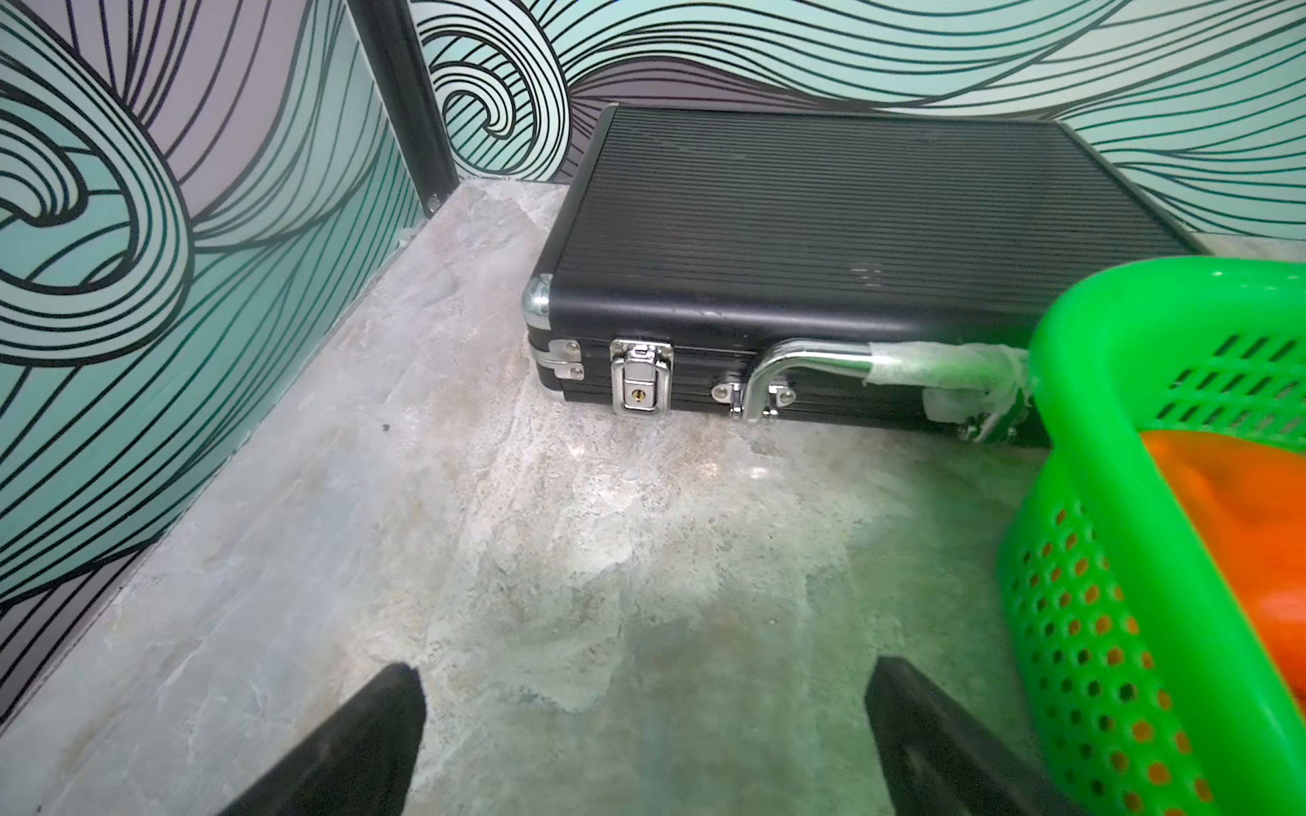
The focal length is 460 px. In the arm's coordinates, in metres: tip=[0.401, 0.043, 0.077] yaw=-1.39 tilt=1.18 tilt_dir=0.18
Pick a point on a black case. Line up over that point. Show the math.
Black case: pixel (814, 246)
Spot straight below the gripper: (650, 726)
Error right in the picture ≈ 0.075 m
Error up in the picture ≈ 0.160 m
Picture right, in the arm's axes = (cos(yaw), sin(yaw)) = (cos(-1.39), sin(-1.39)) = (0.180, -0.984)
Picture up, in the arm's axes = (-sin(yaw), cos(yaw)) = (0.984, 0.180)
Move = error right × picture right + error up × picture up = 0.075 × (0.180, -0.984) + 0.160 × (0.984, 0.180) = (0.171, -0.045) m
Target = tip + move = (0.401, 0.043) + (0.171, -0.045) = (0.572, -0.002) m
Length of the move = √(0.171² + (-0.045)²) = 0.177 m
Lined up before the move (within 0.02 m)? 0.177 ≥ 0.02, so no
